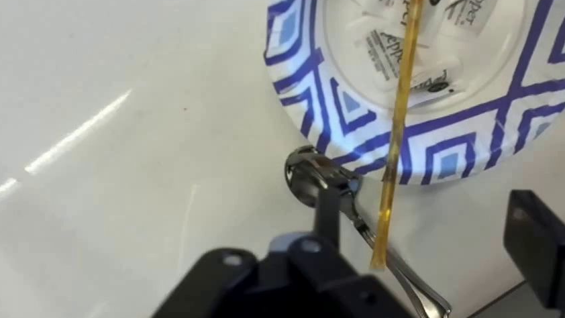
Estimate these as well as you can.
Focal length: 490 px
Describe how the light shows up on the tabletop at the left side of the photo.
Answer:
Bright streaks of reflected light show on the glossy tabletop.
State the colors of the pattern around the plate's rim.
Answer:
The rim has a dark blue and light blue pattern on white.
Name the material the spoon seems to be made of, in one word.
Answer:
Metal
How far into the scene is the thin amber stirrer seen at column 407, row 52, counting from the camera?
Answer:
roughly 9.3 in
